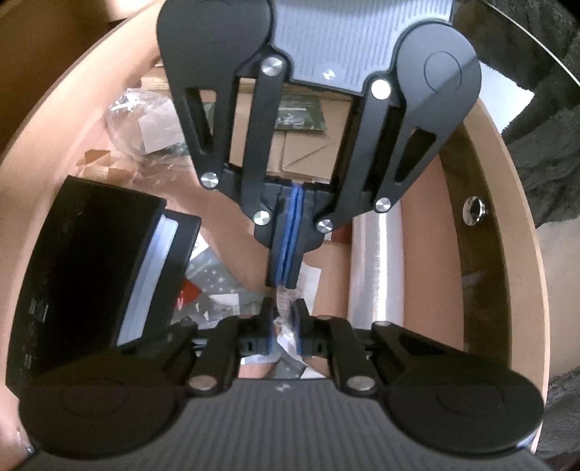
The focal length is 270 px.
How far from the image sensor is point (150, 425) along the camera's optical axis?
0.04m

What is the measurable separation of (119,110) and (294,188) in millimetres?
199

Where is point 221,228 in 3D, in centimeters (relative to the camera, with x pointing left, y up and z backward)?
(3.9, 0.9, -16.9)

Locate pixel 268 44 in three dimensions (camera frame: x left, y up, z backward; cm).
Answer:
(0.5, 6.0, -6.6)

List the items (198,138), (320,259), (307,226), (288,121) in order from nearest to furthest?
(198,138) < (307,226) < (320,259) < (288,121)

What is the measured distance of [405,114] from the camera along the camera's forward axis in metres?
0.07

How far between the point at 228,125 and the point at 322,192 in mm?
45

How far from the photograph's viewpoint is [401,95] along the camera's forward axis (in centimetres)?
7.0

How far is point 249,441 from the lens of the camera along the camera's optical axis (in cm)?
4.2

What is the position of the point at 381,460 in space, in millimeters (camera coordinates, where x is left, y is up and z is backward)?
(-18, -40, -35)

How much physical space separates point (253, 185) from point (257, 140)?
0.02 metres

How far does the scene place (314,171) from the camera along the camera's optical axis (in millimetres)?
192

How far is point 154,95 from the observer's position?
8.00 inches

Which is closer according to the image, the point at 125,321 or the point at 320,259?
the point at 125,321

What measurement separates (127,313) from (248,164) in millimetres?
97

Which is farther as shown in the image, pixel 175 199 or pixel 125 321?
pixel 175 199

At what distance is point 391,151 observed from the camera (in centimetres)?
8.3

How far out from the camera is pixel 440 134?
0.08 meters

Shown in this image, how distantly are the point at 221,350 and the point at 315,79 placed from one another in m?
0.09

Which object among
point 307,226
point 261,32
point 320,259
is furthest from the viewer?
point 320,259

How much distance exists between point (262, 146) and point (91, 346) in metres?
0.13

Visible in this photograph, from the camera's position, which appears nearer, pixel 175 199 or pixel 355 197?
pixel 355 197

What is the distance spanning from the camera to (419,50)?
0.06m
